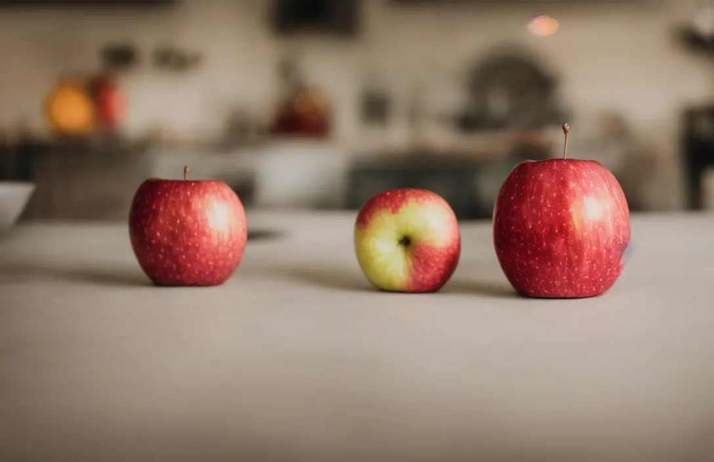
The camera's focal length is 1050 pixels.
the large red apple @ (560, 227) aperture needed: 8 cm
grip width for the orange blurred object: 8 cm
camera range to the orange blurred object: 157 cm
the large red apple @ (560, 227) distance to camera: 59 cm
